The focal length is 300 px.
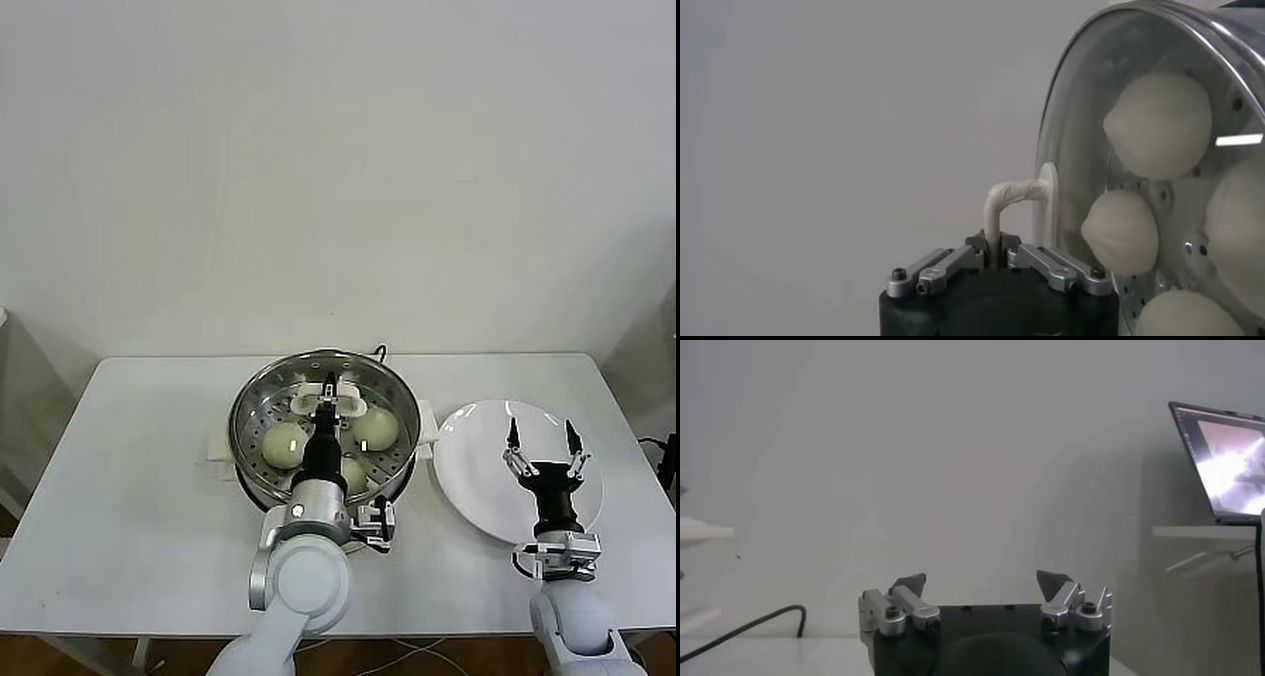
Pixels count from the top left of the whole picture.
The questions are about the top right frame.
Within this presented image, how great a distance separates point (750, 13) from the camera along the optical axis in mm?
475

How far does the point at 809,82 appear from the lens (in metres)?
0.49

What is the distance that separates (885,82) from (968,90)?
0.14 metres

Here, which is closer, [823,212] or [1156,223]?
[1156,223]

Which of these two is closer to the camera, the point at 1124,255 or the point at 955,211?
the point at 1124,255

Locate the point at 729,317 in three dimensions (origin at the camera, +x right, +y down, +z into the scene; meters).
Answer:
(-0.414, 0.251, 0.504)

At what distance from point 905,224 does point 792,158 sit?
21.5cm

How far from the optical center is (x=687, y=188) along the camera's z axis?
0.49 m

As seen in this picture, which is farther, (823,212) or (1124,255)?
(823,212)

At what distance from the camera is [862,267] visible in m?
0.52

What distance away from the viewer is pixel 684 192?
1.604 feet

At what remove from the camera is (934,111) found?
0.50 meters

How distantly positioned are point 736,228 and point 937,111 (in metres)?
0.39

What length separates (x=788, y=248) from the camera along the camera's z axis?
504 mm

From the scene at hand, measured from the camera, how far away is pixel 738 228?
1.628 ft

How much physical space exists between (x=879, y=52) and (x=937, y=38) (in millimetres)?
98

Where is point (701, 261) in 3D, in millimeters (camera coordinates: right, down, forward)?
(-454, 154, 496)

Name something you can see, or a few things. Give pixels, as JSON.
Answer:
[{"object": "cover", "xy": [1064, 184]}]
